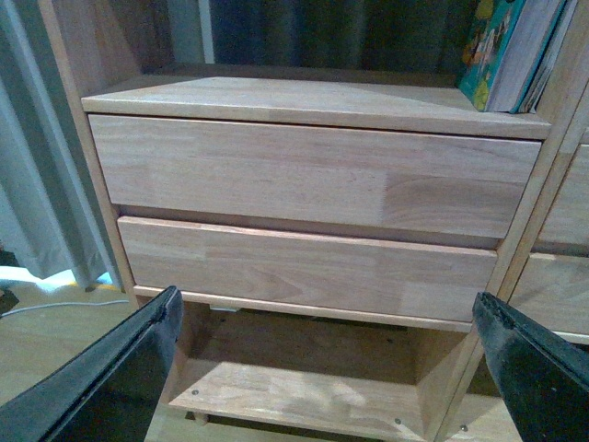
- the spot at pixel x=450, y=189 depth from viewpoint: 0.441 metres
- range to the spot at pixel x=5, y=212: 1.100 metres
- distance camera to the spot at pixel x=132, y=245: 0.556 metres
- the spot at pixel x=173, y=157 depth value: 0.470 metres
